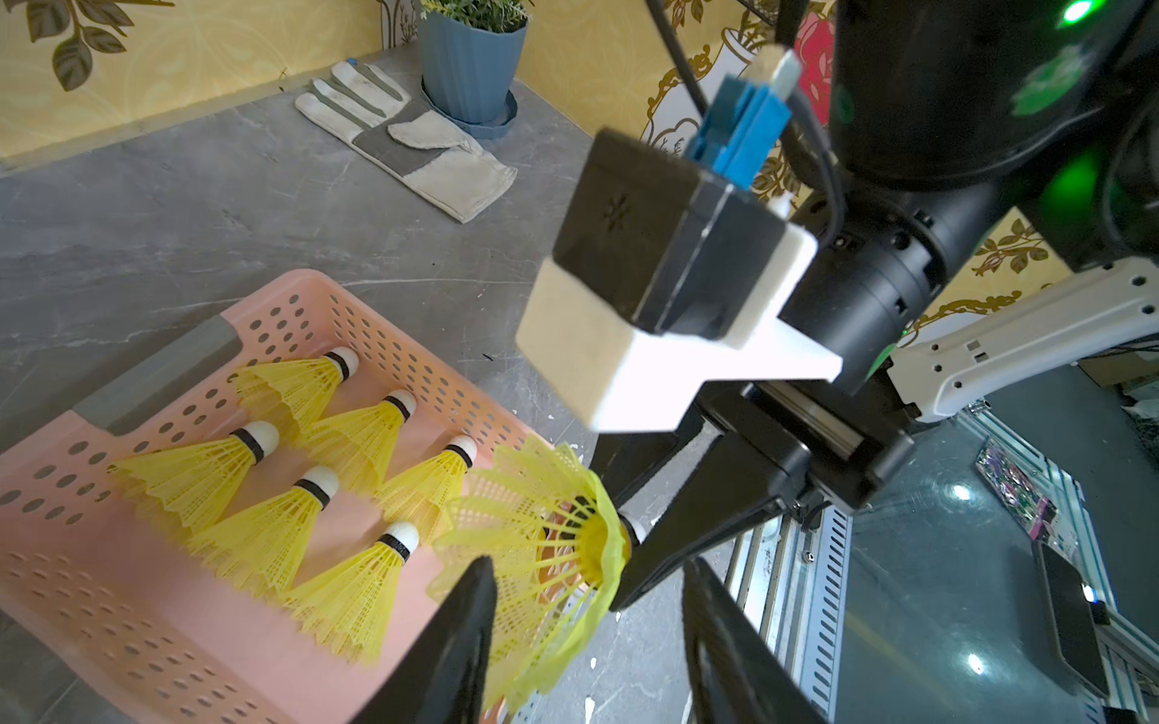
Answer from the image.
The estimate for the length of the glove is 25.4cm.
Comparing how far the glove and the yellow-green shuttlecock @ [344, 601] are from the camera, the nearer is the yellow-green shuttlecock.
